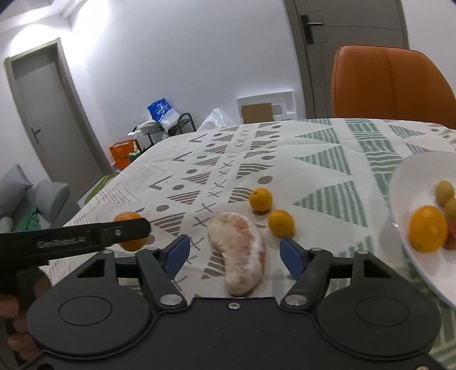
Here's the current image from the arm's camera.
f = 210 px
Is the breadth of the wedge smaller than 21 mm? no
